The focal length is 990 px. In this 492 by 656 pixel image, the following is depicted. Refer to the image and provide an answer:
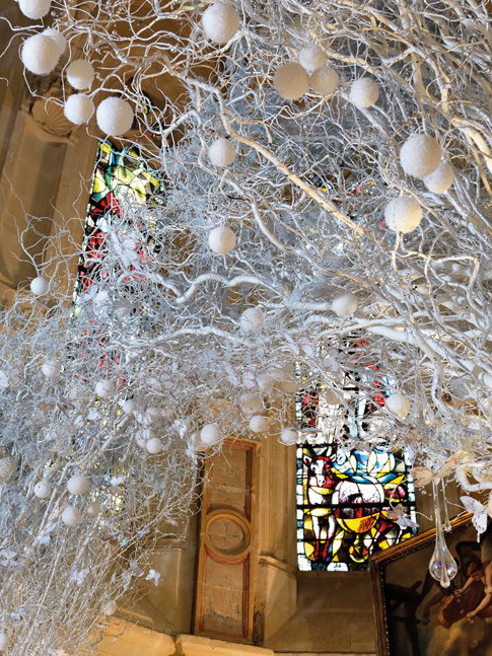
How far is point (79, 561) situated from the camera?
4722 millimetres

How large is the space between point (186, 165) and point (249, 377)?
32.4 inches

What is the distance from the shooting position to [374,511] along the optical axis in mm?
8497

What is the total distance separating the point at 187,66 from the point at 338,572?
606cm

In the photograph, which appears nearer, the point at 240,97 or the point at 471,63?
the point at 471,63

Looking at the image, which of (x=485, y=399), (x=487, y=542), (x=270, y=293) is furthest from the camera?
(x=487, y=542)

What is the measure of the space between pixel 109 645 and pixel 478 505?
4476 mm

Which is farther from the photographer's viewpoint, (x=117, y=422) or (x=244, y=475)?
(x=244, y=475)

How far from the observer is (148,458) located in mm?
5358

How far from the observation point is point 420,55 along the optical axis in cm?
230

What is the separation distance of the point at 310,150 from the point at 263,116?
25.9 inches

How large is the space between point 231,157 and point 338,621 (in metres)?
6.14

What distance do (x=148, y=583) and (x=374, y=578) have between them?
1836mm

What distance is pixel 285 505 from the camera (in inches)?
334

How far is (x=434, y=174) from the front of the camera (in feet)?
6.92

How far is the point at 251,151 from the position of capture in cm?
389

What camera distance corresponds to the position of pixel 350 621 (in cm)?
775

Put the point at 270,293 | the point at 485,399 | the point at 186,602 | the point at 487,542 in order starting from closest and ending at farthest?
the point at 485,399 < the point at 270,293 < the point at 487,542 < the point at 186,602

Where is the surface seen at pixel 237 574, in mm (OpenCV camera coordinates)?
(-62, 1955, 7775)

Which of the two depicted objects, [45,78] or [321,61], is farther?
[45,78]

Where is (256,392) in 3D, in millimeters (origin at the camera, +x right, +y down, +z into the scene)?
(37, 246, 3756)

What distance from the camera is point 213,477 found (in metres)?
8.17

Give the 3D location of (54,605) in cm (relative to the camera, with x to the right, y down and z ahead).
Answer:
(-92, 134, 465)
